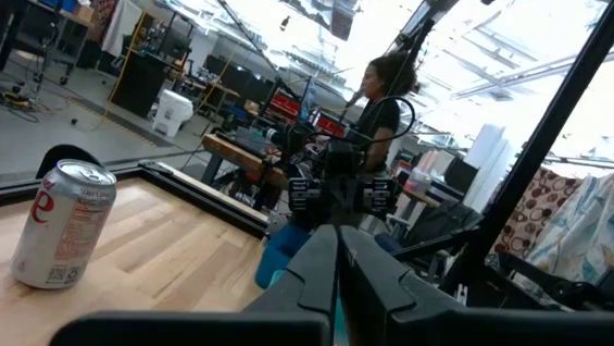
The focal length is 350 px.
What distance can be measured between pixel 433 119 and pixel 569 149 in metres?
1.720

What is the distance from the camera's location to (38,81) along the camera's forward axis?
168.56 inches

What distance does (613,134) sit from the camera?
377.0 centimetres

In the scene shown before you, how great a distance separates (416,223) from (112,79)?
5121mm

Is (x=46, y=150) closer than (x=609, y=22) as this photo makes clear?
No

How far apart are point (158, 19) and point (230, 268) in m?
5.601

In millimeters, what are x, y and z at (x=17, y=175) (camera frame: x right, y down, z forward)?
(-1886, 18, 2277)

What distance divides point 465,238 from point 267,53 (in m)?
5.119

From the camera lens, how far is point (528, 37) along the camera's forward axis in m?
3.719

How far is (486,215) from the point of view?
73.6 cm

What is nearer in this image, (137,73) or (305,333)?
(305,333)

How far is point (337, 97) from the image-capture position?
5482 millimetres

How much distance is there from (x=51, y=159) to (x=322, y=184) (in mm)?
473

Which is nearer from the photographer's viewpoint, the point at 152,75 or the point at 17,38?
the point at 17,38

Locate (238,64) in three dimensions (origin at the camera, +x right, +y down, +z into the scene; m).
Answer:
(-1.069, -1.688, 5.549)

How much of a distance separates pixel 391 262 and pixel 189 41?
19.330ft

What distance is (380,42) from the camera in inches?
197.96

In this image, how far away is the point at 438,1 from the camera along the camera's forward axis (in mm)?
2783

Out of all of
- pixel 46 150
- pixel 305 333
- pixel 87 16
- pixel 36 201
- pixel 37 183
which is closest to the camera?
pixel 305 333

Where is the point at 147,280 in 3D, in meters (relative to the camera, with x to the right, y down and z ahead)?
(-0.204, 0.137, 0.445)

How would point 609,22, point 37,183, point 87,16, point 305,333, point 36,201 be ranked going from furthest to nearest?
1. point 87,16
2. point 609,22
3. point 37,183
4. point 36,201
5. point 305,333

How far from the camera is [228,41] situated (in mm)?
5493

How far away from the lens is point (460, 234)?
0.741 m
